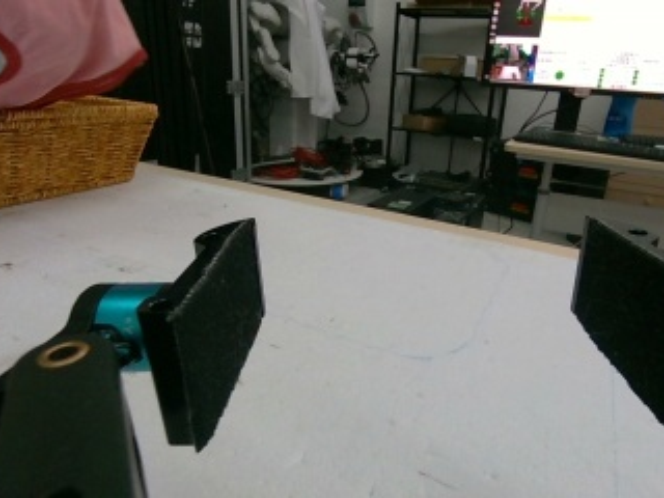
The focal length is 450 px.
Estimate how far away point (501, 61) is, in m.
1.565
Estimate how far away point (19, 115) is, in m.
0.393
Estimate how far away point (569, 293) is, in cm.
30.9
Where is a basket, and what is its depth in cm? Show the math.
Pixel: (63, 150)
Endpoints: (36, 111), (53, 196)
Apparent span = √((53 − 36)² + (196 − 111)²) = 87 px
Physical span ≈ 8.3 cm
Distance from the camera = focal length × physical span ÷ apparent span = 450 × 8.3 ÷ 87 = 42.9 cm
